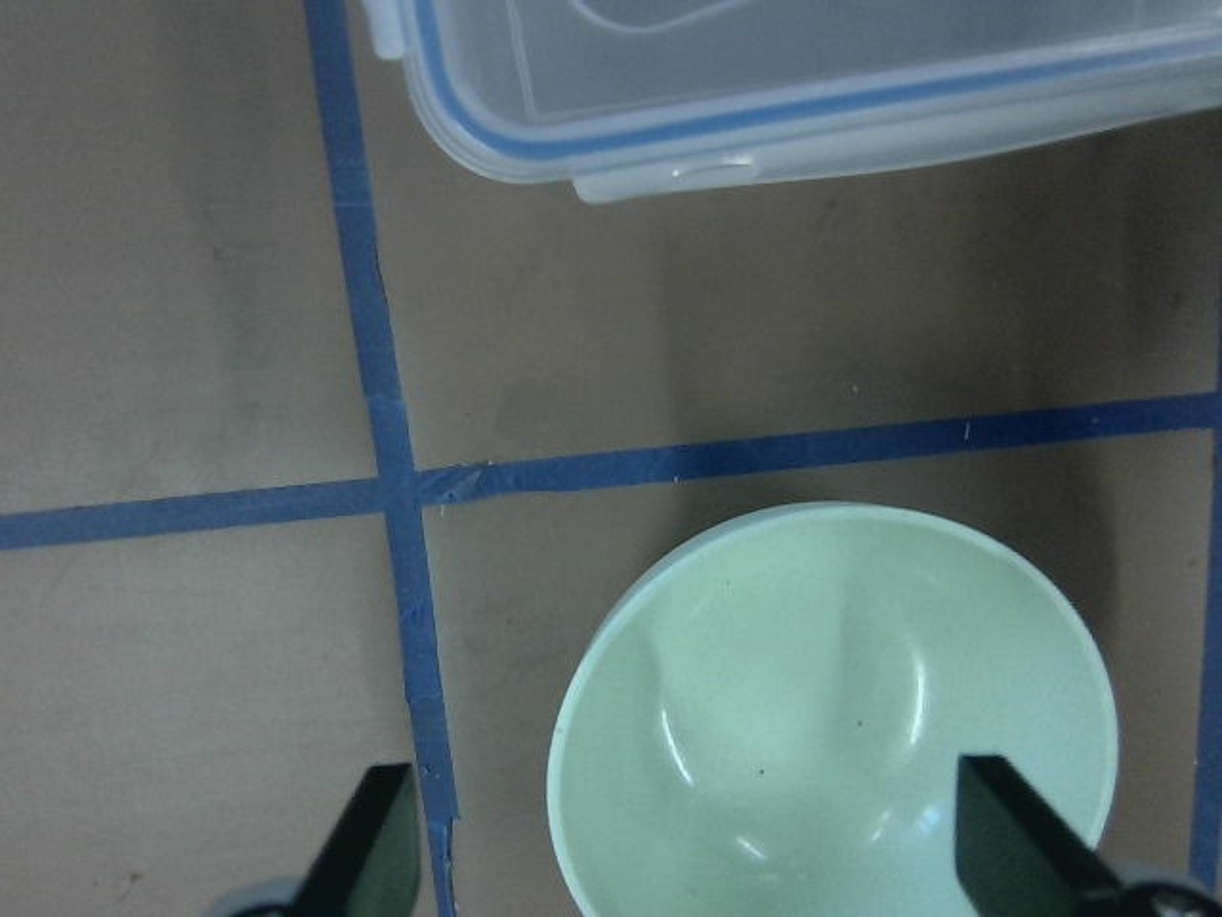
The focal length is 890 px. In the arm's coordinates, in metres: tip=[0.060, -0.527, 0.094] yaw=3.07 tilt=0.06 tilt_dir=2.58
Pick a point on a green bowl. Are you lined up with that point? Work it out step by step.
Green bowl: pixel (774, 707)
Where the gripper would land: (642, 628)
Offset right in the image ≈ 0.038 m
Offset up in the image ≈ -0.029 m
Image right, in the arm's axes = (cos(yaw), sin(yaw)) = (cos(3.07), sin(3.07)) = (-0.997, 0.072)
Image up, in the arm's axes = (-sin(yaw), cos(yaw)) = (-0.072, -0.997)
Move = offset right × image right + offset up × image up = 0.038 × (-0.997, 0.072) + (-0.029) × (-0.072, -0.997) = (-0.036, 0.032) m
New position = tip + move = (0.060, -0.527) + (-0.036, 0.032) = (0.024, -0.495) m
Distance to move = √((-0.036)² + 0.032²) = 0.048 m
Lined up (within 0.02 m)? 0.048 ≥ 0.02, so no
